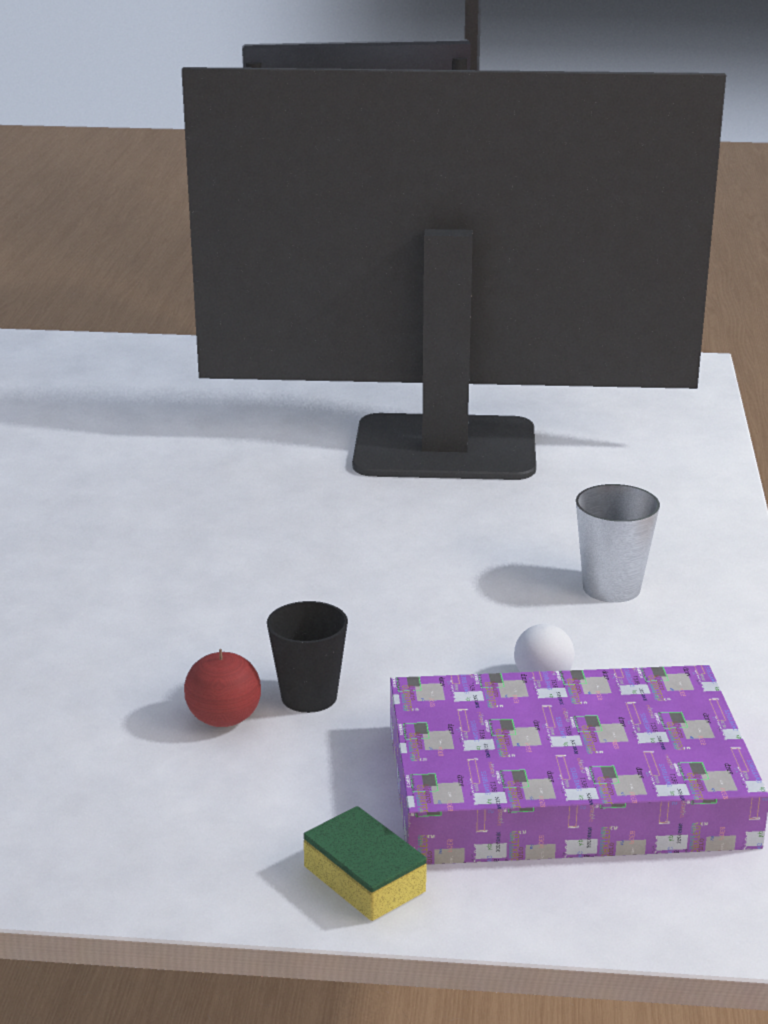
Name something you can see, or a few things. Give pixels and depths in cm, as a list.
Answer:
- monitor [451, 240]: 189.3 cm
- ball [543, 649]: 154.2 cm

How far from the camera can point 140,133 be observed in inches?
229.63

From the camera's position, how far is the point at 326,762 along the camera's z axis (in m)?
1.46

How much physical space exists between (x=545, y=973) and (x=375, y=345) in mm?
931

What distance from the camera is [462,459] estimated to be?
199.5 cm

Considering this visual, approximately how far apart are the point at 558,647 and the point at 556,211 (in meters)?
0.59

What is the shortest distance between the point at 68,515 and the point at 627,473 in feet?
2.15

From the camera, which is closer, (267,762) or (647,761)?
(647,761)

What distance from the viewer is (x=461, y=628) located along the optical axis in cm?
166.6

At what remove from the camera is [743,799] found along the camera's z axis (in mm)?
1331

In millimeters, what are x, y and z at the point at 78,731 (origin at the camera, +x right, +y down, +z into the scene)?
(-276, 198, 1507)

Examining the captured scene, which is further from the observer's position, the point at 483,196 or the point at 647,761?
the point at 483,196

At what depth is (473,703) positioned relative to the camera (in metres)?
1.45

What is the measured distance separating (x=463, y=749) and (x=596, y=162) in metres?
0.78

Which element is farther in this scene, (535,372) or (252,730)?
(535,372)

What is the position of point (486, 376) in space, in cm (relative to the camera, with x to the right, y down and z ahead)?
(12.3, -16.2, 199.5)

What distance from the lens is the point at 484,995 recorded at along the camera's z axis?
206.6 cm

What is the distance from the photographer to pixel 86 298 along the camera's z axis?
4.33 meters
